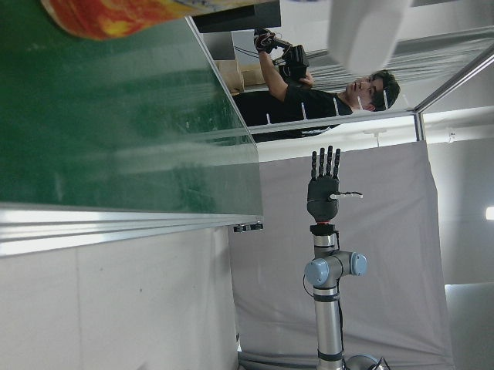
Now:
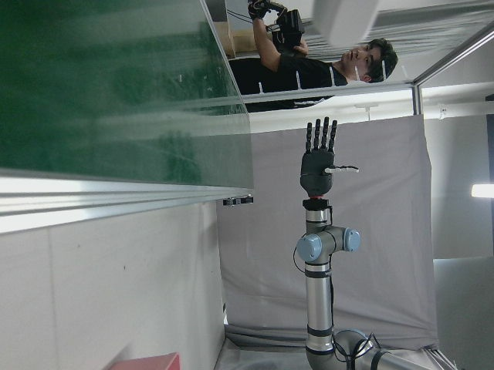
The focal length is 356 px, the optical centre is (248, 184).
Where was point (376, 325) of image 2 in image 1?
[389, 351]
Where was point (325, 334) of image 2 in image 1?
[335, 359]
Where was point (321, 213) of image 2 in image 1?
[328, 238]
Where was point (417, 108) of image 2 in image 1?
[419, 134]
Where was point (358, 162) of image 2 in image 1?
[363, 187]
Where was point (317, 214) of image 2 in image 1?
[325, 239]
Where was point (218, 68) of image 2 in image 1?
[224, 108]
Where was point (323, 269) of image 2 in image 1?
[331, 293]
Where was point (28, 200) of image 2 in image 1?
[84, 224]
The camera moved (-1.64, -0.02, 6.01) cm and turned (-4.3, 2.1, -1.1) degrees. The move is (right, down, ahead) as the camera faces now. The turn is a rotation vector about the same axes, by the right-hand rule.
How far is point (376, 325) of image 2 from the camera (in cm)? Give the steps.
Match in image 1: (389, 351)
Lens distortion: small
Corrected for the turn = (389, 351) rotated by (4.3, -2.1, 1.1) degrees = (367, 320)
Disparity in x = 367 − 376 = -9 px, too small to triangulate
Estimated depth ≈ 156.0 cm
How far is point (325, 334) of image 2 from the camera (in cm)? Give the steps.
Match in image 1: (335, 359)
Lens distortion: small
Corrected for the turn = (335, 359) rotated by (4.3, -2.1, 1.1) degrees = (316, 327)
Disparity in x = 316 − 325 = -9 px, too small to triangulate
Estimated depth ≈ 110.6 cm
